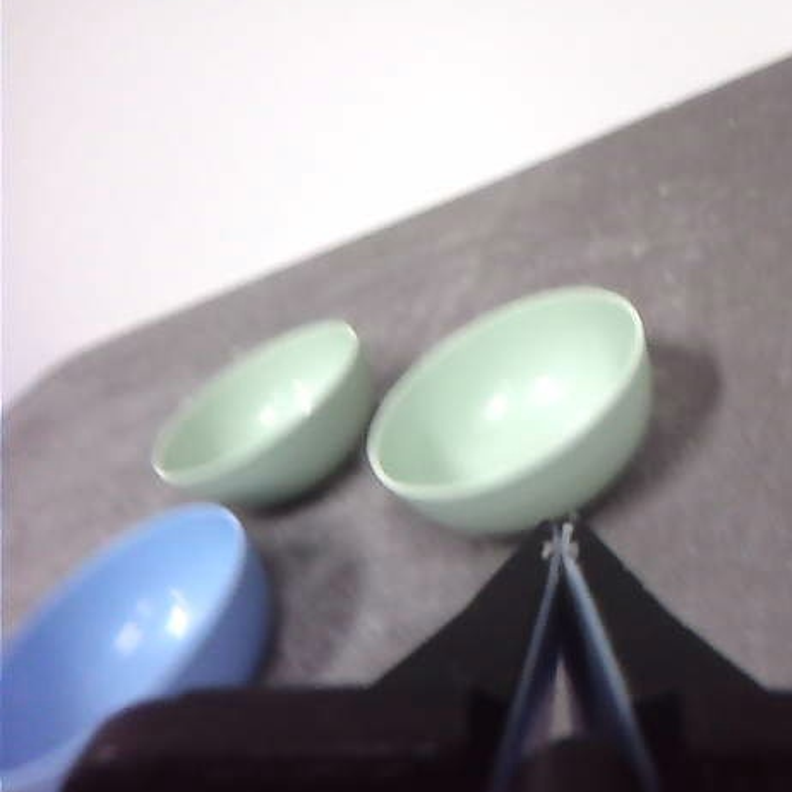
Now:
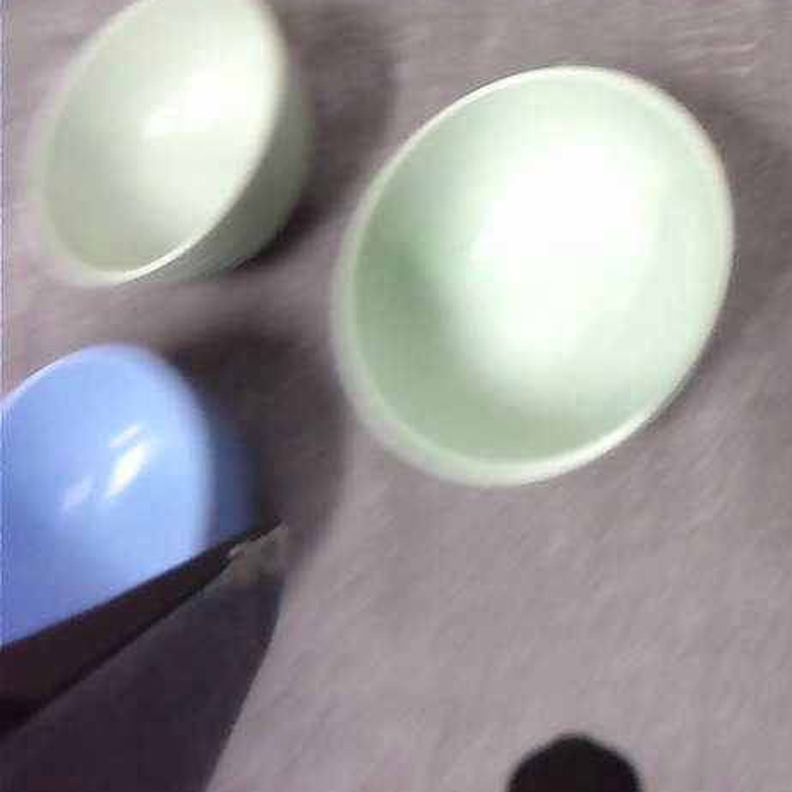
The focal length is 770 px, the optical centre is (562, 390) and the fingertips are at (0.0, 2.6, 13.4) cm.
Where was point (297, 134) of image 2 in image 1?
[357, 396]
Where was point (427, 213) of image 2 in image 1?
[440, 413]
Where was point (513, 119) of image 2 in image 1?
[504, 344]
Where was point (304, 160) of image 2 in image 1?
[357, 419]
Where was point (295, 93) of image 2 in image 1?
[360, 368]
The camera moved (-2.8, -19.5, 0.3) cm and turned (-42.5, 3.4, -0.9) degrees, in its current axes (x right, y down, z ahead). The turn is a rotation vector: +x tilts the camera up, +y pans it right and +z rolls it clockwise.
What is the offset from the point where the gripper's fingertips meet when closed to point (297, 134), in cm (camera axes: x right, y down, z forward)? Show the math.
In image 1: (357, 396)
Lens distortion: small
Corrected for the turn = (357, 396) rotated by (42.5, -3.4, 0.9) degrees = (228, -319)
Parallax in y = -319 - 134 = -453 px
Pixels from centre = -319 - 390 = -709 px
Depth = (focal length × move down - pixels from centre × move ahead) / parallax = (770 × (-19.5) - (-709) × 0.3) / (-453) = (-15015 - (-212.7)) / (-453) = -14802.3 / (-453) = 32.7 cm
Right of the camera = (x - centre x) × depth / focal length = (297 - 562) × 32.7 / 770 = -11.3 cm
Down from the camera = (y - centre y) × depth / focal length = (134 - 390) × 32.7 / 770 = -10.9 cm
Offset = (right, down, depth) - fingertips = (-11.3, -10.9, 32.7) - (0.0, 2.6, 13.4) = (-11.3, -13.5, 19.3) cm
Would closing now pinch that exact spot? no
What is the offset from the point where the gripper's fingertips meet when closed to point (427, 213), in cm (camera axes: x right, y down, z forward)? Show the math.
In image 1: (440, 413)
Lens distortion: small
Corrected for the turn = (440, 413) rotated by (42.5, -3.4, 0.9) degrees = (348, -283)
Parallax in y = -283 - 213 = -496 px
Pixels from centre = -283 - 390 = -673 px
Depth = (focal length × move down - pixels from centre × move ahead) / parallax = (770 × (-19.5) - (-673) × 0.3) / (-496) = (-15015 - (-201.9)) / (-496) = -14813.1 / (-496) = 29.9 cm
Right of the camera = (x - centre x) × depth / focal length = (427 - 562) × 29.9 / 770 = -5.2 cm
Down from the camera = (y - centre y) × depth / focal length = (213 - 390) × 29.9 / 770 = -6.9 cm
Offset = (right, down, depth) - fingertips = (-5.2, -6.9, 29.9) - (0.0, 2.6, 13.4) = (-5.2, -9.5, 16.5) cm
Would closing now pinch that exact spot? no
